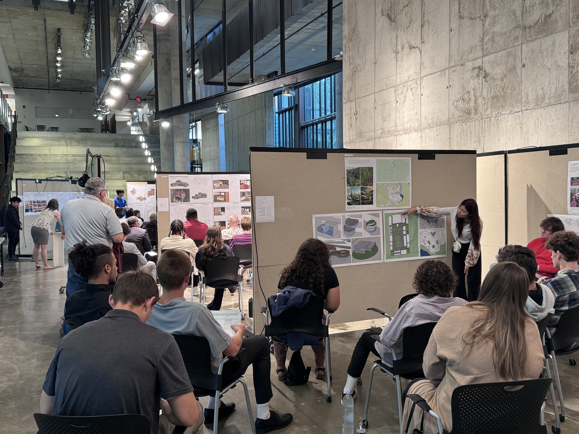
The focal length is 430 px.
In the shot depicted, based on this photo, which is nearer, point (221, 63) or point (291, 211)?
point (291, 211)

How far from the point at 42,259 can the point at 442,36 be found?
9.97 m

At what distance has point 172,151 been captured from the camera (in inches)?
634

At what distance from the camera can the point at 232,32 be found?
1284cm

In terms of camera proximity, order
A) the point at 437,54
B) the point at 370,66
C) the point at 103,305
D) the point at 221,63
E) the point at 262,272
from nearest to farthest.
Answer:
the point at 103,305
the point at 262,272
the point at 437,54
the point at 370,66
the point at 221,63

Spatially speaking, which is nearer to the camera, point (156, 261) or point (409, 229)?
point (409, 229)

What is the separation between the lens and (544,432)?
1.82 metres

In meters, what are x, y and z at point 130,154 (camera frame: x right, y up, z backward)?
(-6.84, 2.71, -18.69)

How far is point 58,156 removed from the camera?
16.9 m

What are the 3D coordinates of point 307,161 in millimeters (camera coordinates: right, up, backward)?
(175, 528, -4117)

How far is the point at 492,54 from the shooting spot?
5.12 m

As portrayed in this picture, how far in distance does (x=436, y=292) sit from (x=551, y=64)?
134 inches

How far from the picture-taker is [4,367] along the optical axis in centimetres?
402

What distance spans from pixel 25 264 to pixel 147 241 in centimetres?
484

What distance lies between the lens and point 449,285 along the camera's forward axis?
249cm

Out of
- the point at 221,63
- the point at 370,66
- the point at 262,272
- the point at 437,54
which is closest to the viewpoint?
the point at 262,272

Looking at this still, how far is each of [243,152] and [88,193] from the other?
49.3 feet

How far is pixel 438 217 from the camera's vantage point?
469 cm

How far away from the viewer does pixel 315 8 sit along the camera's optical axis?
955cm

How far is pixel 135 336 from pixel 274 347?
2.25 meters

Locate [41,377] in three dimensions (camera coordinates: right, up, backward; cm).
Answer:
(-216, -140, -377)

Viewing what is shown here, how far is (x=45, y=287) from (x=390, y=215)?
6.13 metres

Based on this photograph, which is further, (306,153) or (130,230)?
(130,230)
